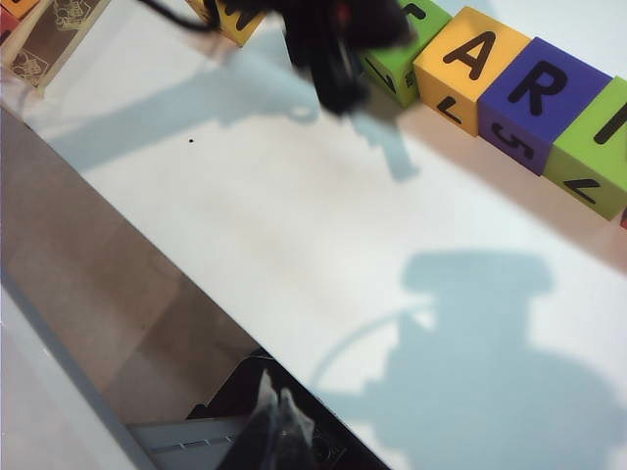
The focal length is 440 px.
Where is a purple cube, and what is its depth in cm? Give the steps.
Pixel: (545, 88)
Endpoints: (502, 74), (569, 124)
Size in the image = sqrt((569 - 502)^2 + (124 - 74)^2) = 84 px
True size: about 4.8 cm
Distance from the camera = focal length * true size / size in the image = 440 * 4.8 / 84 = 25.1 cm
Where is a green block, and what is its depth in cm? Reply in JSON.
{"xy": [586, 164], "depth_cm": 23.9}
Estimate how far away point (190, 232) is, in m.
0.377
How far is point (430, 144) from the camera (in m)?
0.324
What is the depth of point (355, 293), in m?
0.318
